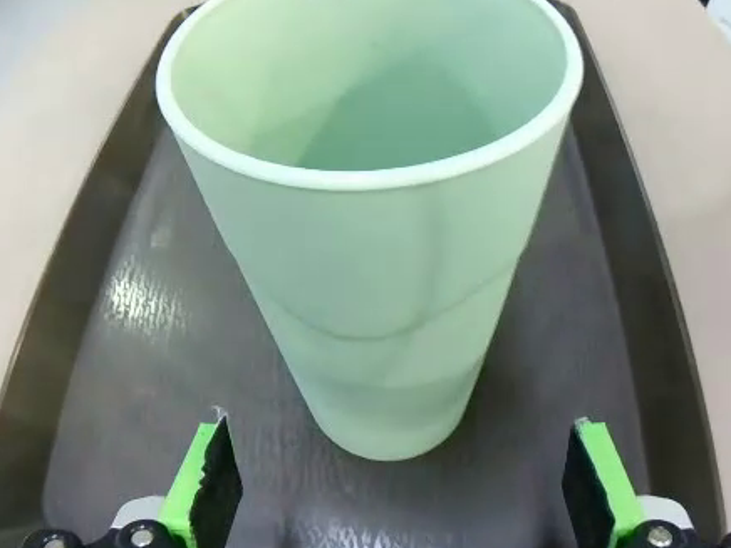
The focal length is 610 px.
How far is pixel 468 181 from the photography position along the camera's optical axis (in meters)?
0.097

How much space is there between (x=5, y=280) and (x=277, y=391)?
178 mm

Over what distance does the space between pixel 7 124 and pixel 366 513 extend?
0.374 metres

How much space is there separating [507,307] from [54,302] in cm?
20.8

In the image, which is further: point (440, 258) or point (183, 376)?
point (183, 376)

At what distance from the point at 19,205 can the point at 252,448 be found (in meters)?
0.227

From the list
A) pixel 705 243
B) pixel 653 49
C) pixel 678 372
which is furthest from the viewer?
pixel 653 49

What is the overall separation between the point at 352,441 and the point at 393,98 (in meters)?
0.120

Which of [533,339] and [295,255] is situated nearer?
[295,255]

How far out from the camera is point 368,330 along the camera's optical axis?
134 millimetres

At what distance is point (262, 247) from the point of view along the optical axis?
0.385ft

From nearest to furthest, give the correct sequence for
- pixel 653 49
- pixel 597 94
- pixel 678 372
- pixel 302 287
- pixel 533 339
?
1. pixel 302 287
2. pixel 678 372
3. pixel 533 339
4. pixel 597 94
5. pixel 653 49

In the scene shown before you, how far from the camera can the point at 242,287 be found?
0.277m

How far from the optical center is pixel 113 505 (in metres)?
0.218

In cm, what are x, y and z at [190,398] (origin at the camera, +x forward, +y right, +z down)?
(24.5, -7.4, 5.2)

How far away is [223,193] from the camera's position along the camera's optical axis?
4.27 inches

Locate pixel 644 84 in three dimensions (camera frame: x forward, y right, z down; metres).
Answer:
(0.359, 0.183, -0.125)

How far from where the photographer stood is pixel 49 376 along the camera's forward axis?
24.6 centimetres

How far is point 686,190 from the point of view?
0.991 feet

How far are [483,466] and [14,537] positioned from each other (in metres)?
0.188

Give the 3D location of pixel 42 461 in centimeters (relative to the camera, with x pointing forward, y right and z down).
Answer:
(22.8, -13.9, 8.0)

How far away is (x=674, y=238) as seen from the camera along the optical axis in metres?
0.282
